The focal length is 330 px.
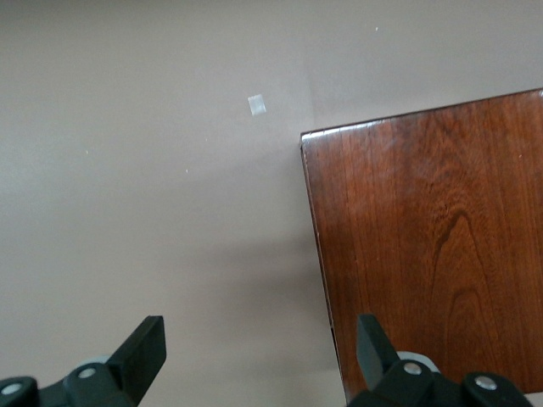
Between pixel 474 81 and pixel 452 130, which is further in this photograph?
pixel 474 81

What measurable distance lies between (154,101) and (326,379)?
589 millimetres

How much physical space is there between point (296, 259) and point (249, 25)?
402mm

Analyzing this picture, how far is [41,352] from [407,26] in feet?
2.91

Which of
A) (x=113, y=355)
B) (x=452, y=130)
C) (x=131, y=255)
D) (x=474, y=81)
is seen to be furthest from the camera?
(x=131, y=255)

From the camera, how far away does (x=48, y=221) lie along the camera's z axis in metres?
0.60

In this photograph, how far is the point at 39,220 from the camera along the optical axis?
1.968 ft

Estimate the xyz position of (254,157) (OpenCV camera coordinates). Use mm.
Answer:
(-34, -86, 565)

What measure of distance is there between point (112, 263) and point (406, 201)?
51.9 centimetres

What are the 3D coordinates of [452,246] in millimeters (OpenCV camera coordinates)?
(196, 43, 359)

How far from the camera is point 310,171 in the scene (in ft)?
1.17

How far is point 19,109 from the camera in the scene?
57.4 centimetres

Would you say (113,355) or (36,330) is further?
(36,330)

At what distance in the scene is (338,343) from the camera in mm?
383

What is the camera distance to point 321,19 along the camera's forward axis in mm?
530

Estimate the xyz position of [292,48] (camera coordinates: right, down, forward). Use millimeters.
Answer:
(30, -261, 538)

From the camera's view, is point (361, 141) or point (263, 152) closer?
point (361, 141)

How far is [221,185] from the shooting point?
57.4cm

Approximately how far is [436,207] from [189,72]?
43.7 centimetres

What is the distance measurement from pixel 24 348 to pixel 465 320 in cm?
76.7

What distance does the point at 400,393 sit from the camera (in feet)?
0.33

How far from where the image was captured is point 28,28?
55.4 cm

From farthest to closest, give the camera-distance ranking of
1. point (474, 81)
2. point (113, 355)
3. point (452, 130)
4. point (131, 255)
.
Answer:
point (131, 255), point (474, 81), point (452, 130), point (113, 355)
